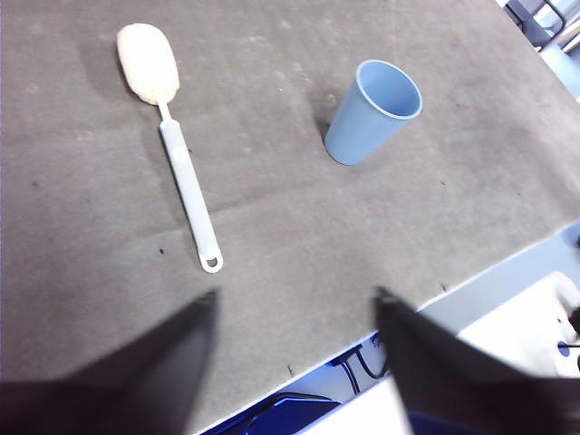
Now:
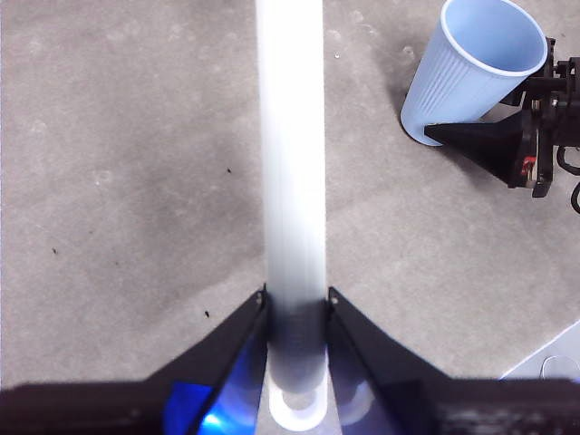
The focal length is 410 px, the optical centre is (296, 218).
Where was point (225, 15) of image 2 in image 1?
[197, 43]
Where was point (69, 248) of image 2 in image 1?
[48, 183]
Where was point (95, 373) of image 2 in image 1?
[60, 282]
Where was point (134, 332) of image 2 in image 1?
[98, 255]
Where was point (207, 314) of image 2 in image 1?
[161, 251]
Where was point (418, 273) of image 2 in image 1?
[328, 246]
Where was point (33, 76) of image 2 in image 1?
[33, 51]
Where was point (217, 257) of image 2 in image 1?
[174, 211]
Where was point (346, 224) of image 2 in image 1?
[278, 204]
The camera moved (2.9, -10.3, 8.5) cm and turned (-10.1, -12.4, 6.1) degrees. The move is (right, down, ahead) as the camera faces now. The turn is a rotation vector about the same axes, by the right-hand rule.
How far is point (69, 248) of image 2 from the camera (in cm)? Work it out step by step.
In image 1: (48, 183)
Lens distortion: small
Without the rotation = (48, 183) rotated by (10.1, 12.4, -6.1) degrees = (147, 136)
Shift in y = 136 - 248 = -112 px
Pixels from centre = 136 - 218 = -82 px
Depth = (focal length × move down - pixels from centre × move ahead) / shift = (410 × (-10.3) - (-82) × 8.5) / (-112) = (-4223 - (-697)) / (-112) = -3526 / (-112) = 31.5 cm
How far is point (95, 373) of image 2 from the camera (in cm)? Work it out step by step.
In image 1: (60, 282)
Lens distortion: small
Without the rotation = (60, 282) rotated by (10.1, 12.4, -6.1) degrees = (173, 224)
Shift in y = 224 - 373 = -149 px
Pixels from centre = 224 - 218 = 6 px
Depth = (focal length × move down - pixels from centre × move ahead) / shift = (410 × (-10.3) - 6 × 8.5) / (-149) = (-4223 - 51) / (-149) = -4274 / (-149) = 28.7 cm
